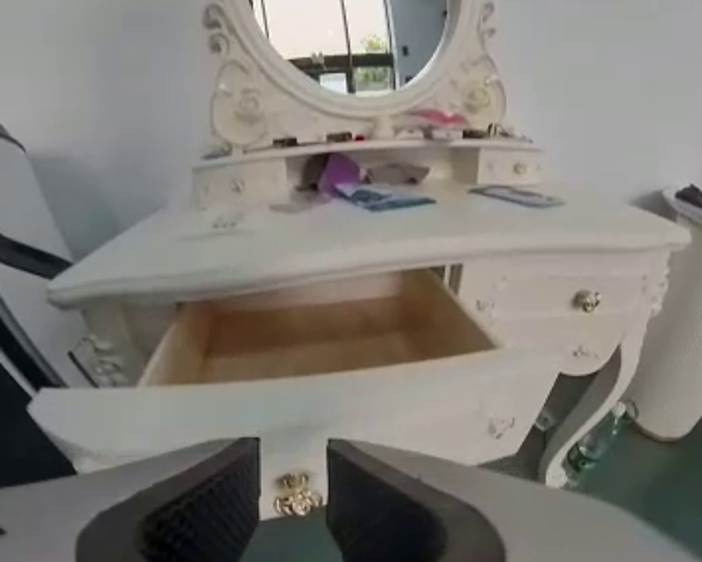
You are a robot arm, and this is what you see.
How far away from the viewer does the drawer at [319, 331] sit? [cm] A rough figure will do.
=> 40 centimeters
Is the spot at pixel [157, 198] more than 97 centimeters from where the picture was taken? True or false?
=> false
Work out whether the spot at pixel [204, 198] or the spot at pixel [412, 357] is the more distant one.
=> the spot at pixel [204, 198]
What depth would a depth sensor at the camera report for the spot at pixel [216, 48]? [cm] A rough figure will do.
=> 50 centimeters
